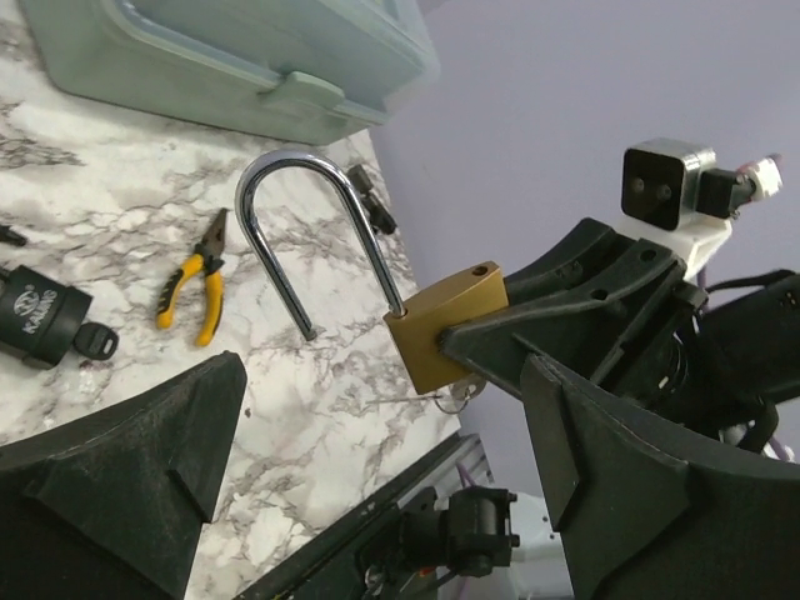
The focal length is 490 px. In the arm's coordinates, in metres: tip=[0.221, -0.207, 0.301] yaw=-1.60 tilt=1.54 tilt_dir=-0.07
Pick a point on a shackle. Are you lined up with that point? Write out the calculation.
Shackle: at (273, 161)
Going straight down, the gripper lands: left of the image
Gap right in the image ≈ -0.044 m, after correcting for the viewing angle (in raw pixels, the point is right of the landing spot)
Gap up in the image ≈ 0.065 m
Image right, in the arm's axes = (cos(yaw), sin(yaw)) = (cos(-1.60), sin(-1.60)) = (-0.029, -1.000)
Image up, in the arm's axes = (-sin(yaw), cos(yaw)) = (1.000, -0.029)
Move = gap right × image right + gap up × image up = -0.044 × (-0.029, -1.000) + 0.065 × (1.000, -0.029) = (0.066, 0.042) m
Target = tip + move = (0.221, -0.207) + (0.066, 0.042) = (0.287, -0.165) m
Distance to move = √(0.066² + 0.042²) = 0.078 m
Lined up (within 0.02 m)? 0.078 ≥ 0.02, so no
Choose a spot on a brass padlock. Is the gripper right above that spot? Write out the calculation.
Brass padlock: at (470, 294)
Going straight down, the gripper lands: left of the image
Gap right in the image ≈ 0.049 m
Gap up in the image ≈ 0.056 m
Image right, in the arm's axes = (cos(yaw), sin(yaw)) = (cos(-1.60), sin(-1.60)) = (-0.029, -1.000)
Image up, in the arm's axes = (-sin(yaw), cos(yaw)) = (1.000, -0.029)
Move = gap right × image right + gap up × image up = 0.049 × (-0.029, -1.000) + 0.056 × (1.000, -0.029) = (0.055, -0.051) m
Target = tip + move = (0.221, -0.207) + (0.055, -0.051) = (0.276, -0.258) m
Distance to move = √(0.055² + (-0.051)²) = 0.075 m
Lined up (within 0.02 m)? 0.075 ≥ 0.02, so no
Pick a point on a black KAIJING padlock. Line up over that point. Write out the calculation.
Black KAIJING padlock: at (43, 311)
Going straight down, the gripper lands: left of the image
Gap right in the image ≈ -0.023 m, after correcting for the viewing angle (in raw pixels, the point is right of the landing spot)
Gap up in the image ≈ 0.111 m
Image right, in the arm's axes = (cos(yaw), sin(yaw)) = (cos(-1.60), sin(-1.60)) = (-0.029, -1.000)
Image up, in the arm's axes = (-sin(yaw), cos(yaw)) = (1.000, -0.029)
Move = gap right × image right + gap up × image up = -0.023 × (-0.029, -1.000) + 0.111 × (1.000, -0.029) = (0.112, 0.020) m
Target = tip + move = (0.221, -0.207) + (0.112, 0.020) = (0.333, -0.187) m
Distance to move = √(0.112² + 0.020²) = 0.114 m
Already lined up (within 0.02 m)? 0.114 ≥ 0.02, so no
